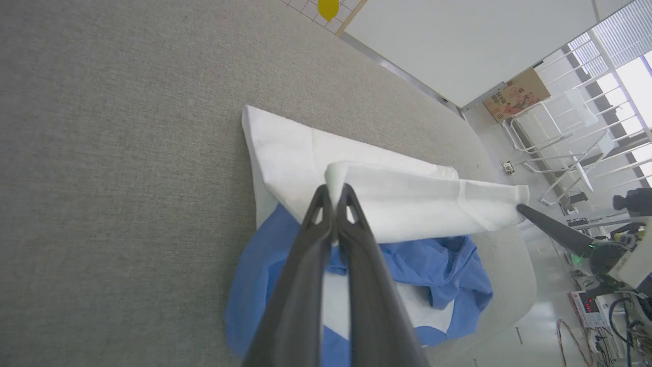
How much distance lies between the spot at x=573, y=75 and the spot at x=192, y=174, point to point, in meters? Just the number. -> 3.54
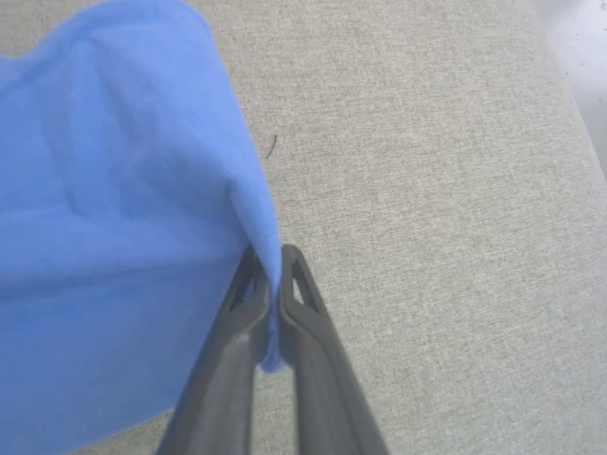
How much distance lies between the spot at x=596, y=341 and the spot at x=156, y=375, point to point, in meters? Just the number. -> 0.21
